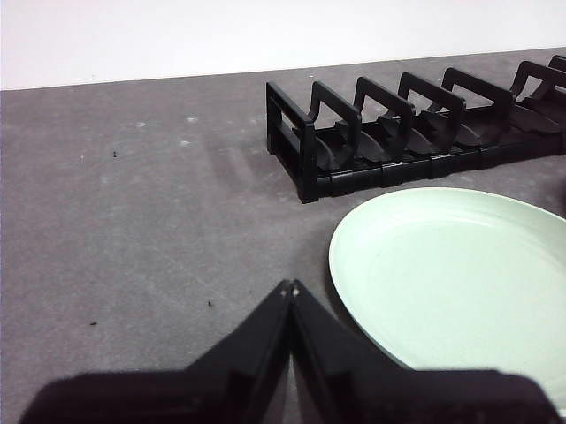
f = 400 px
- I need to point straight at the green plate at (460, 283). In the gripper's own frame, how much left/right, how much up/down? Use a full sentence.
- To line the gripper up with the green plate at (460, 283) in its own frame, it should move 119 millimeters to the right and 73 millimeters down.
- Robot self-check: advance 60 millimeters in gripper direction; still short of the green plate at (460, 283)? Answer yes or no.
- Yes
